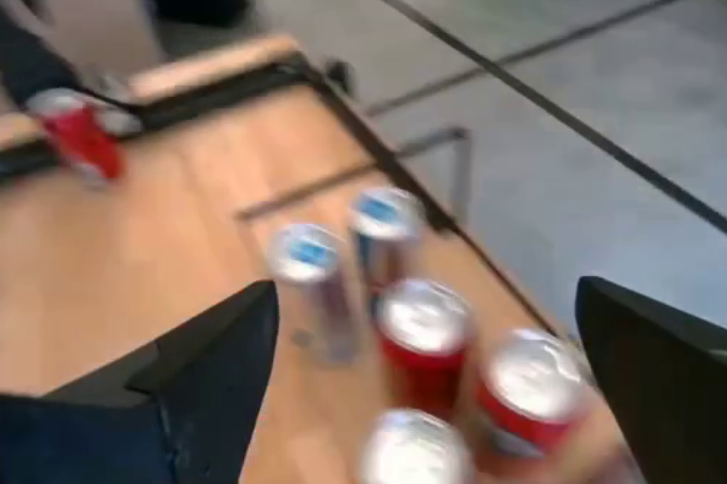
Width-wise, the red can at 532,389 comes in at 0.061 metres.
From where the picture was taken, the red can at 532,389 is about 0.264 metres away.
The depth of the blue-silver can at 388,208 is 0.346 metres.
